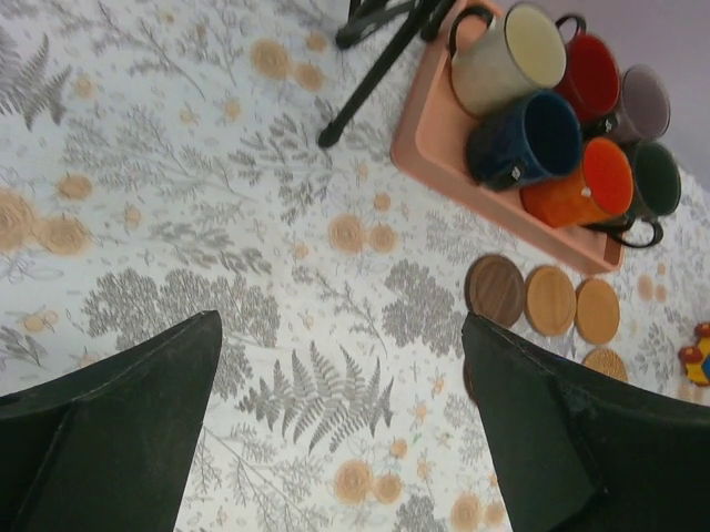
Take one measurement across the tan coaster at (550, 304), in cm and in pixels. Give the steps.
Physical size ~ 8.8 cm
Edges: (550, 266), (550, 336)
Size in the image = 336 - 266 = 70 px
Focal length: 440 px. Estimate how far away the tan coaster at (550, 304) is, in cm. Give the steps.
Distance = focal length * physical size / size in the image = 440 * 8.8 / 70 = 55.3 cm
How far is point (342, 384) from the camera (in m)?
0.42
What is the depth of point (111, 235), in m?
0.34
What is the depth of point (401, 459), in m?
0.44
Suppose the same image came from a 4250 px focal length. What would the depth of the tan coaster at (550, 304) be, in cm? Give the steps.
Distance = focal length * physical size / size in the image = 4250 * 8.8 / 70 = 534.3 cm
